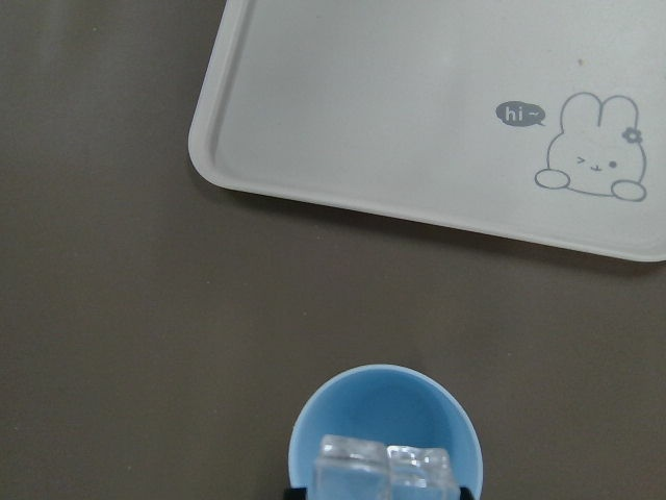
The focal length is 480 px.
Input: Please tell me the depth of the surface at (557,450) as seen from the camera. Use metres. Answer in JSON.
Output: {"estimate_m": 0.254}
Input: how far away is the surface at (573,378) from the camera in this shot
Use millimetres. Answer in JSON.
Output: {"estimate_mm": 259}
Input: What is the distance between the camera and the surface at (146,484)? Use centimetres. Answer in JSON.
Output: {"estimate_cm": 28.7}
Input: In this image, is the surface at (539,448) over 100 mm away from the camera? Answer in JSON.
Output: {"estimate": true}
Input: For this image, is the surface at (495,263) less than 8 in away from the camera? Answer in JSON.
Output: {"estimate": false}
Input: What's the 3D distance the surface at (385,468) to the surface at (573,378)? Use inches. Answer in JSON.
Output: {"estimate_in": 6.4}
